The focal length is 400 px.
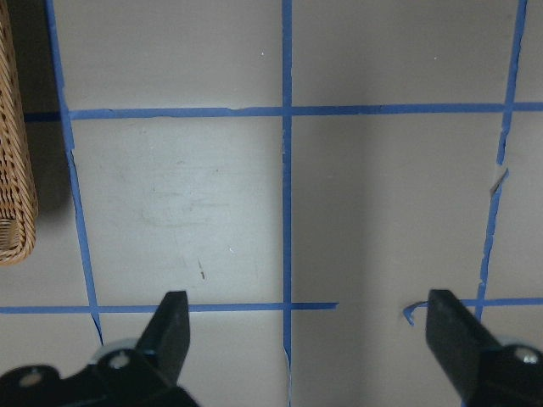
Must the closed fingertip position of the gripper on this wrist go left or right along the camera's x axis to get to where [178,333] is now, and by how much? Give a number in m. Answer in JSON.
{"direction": "left", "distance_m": 0.044}

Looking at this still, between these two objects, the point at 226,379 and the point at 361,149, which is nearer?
the point at 361,149

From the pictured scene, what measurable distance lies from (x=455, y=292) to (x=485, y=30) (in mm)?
298

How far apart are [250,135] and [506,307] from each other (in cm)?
38.1

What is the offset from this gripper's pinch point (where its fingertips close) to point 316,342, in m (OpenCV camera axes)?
(0.037, 0.140, 0.348)

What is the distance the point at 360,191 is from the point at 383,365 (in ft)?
0.782

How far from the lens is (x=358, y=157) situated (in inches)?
17.35

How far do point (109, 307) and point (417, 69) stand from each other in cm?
45.0

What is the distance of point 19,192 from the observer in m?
0.386

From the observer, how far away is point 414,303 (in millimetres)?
492

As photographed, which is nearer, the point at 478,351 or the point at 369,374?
the point at 478,351

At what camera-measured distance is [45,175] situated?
443 mm

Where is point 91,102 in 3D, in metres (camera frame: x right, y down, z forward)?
(-0.199, -0.106, 0.422)

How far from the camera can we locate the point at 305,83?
41.8cm

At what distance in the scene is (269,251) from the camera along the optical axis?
47.1cm

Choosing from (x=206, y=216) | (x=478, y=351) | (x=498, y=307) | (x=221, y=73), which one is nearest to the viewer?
(x=478, y=351)

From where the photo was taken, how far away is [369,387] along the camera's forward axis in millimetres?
527

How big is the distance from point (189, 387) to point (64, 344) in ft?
0.554

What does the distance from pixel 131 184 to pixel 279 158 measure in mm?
170

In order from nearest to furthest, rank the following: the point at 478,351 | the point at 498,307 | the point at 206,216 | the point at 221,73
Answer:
the point at 478,351
the point at 221,73
the point at 206,216
the point at 498,307

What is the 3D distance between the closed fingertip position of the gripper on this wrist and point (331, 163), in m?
0.298

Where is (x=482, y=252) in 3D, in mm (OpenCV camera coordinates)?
(243, 60, 473)

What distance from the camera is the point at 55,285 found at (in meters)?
0.481

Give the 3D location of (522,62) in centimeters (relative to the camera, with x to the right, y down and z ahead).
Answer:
(25.5, -14.6, 41.3)

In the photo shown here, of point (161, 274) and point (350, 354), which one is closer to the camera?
point (161, 274)

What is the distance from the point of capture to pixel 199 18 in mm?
400

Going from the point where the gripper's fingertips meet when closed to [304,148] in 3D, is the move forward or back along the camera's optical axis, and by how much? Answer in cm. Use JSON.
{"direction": "forward", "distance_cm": 27.8}
